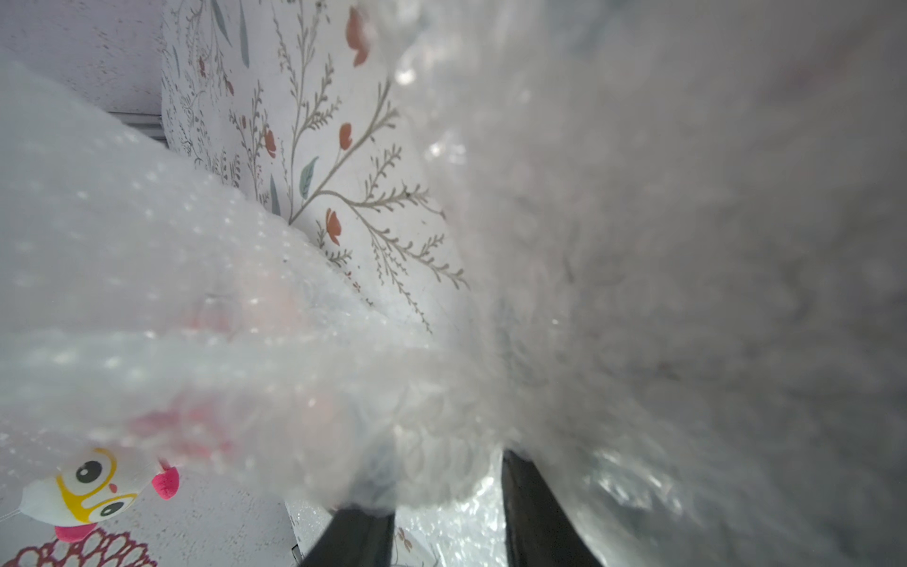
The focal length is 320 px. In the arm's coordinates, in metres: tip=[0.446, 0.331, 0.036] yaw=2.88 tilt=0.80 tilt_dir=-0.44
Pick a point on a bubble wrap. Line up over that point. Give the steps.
Bubble wrap: pixel (666, 150)
Spot straight below the gripper: (481, 433)
Error right in the image ≈ 0.036 m
Error up in the image ≈ 0.081 m
Image right, in the arm's axes = (cos(yaw), sin(yaw)) = (cos(2.88), sin(2.88)) = (-0.966, 0.259)
Image up, in the arm's axes = (-sin(yaw), cos(yaw)) = (-0.259, -0.966)
Move = error right · image right + error up · image up = 0.036 · (-0.966, 0.259) + 0.081 · (-0.259, -0.966) = (-0.056, -0.069) m
Target = tip + move = (0.446, 0.331) + (-0.056, -0.069) = (0.390, 0.262) m
Length of the move = √((-0.056)² + (-0.069)²) = 0.089 m
Already lined up (within 0.02 m)? 0.089 ≥ 0.02, so no
